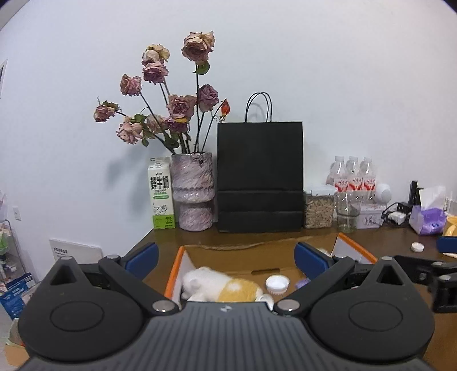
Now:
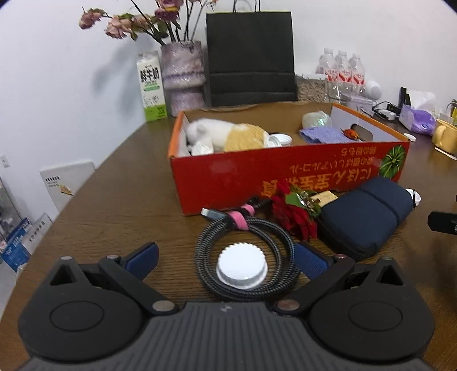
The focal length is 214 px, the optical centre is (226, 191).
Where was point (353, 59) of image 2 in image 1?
[364, 163]
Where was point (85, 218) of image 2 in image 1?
hidden
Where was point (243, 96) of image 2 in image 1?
[250, 216]
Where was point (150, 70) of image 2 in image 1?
[161, 179]
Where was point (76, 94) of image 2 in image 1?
[91, 181]
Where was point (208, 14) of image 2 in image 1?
[219, 124]
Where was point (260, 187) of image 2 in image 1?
hidden
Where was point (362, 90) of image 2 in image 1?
[373, 196]
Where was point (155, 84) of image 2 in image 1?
[164, 193]
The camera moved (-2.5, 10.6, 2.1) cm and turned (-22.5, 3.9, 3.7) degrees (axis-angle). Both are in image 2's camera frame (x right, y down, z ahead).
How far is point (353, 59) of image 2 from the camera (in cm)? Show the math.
In image 1: (364, 163)
Lens distortion: too large to triangulate
Depth ≈ 57.4 cm
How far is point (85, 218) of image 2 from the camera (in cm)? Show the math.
In image 1: hidden, so can't triangulate
Depth ≈ 24.5 cm
